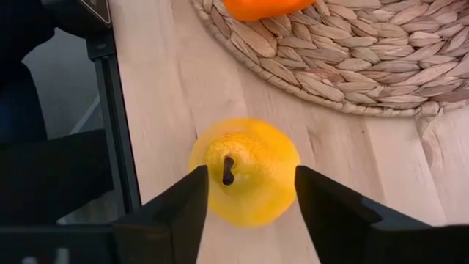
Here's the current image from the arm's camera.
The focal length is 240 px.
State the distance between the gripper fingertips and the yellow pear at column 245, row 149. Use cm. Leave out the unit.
1.2
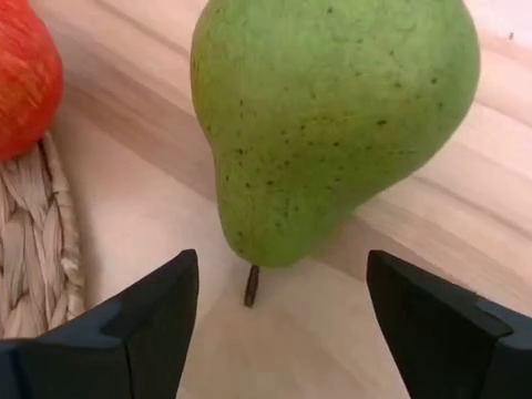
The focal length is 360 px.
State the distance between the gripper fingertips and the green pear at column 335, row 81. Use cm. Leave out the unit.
5.5
